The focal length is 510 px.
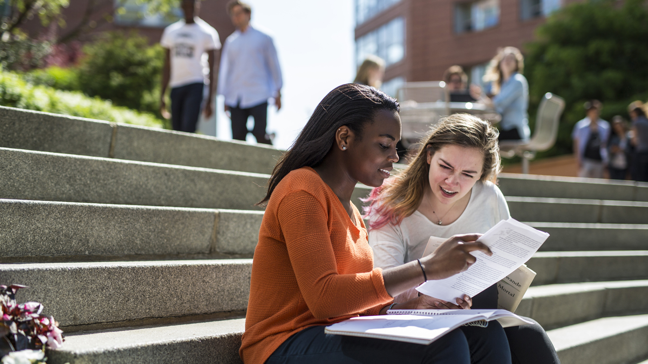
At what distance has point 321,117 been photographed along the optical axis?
182 centimetres

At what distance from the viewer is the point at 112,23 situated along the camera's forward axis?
1927 cm

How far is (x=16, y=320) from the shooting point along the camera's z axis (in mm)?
1467

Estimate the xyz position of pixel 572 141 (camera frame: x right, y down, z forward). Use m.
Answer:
(7.40, -1.20, 15.11)

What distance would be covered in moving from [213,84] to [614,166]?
7.23 metres

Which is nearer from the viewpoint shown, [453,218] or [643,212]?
[453,218]

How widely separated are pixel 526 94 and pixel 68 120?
17.4 feet

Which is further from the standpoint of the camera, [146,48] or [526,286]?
[146,48]

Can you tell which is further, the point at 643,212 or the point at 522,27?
the point at 522,27

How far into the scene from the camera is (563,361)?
118 inches

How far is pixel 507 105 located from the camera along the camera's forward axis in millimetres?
6316

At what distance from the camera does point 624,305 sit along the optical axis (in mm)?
4188

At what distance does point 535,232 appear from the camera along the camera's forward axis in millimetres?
1742

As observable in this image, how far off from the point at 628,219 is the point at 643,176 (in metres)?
2.87

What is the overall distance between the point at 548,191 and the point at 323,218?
4784 millimetres

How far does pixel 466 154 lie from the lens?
91.6 inches

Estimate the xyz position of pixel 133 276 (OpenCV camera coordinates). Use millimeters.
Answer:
(-834, 415, 2213)

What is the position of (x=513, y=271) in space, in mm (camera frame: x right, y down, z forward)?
(783, 370, 2092)

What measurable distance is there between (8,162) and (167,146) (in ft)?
4.01

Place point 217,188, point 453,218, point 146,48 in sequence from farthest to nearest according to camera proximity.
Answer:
point 146,48
point 217,188
point 453,218

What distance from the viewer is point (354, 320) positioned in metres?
1.64

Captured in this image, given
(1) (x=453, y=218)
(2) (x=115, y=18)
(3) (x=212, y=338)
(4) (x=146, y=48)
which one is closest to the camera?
(3) (x=212, y=338)

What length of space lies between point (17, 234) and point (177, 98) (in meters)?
3.45
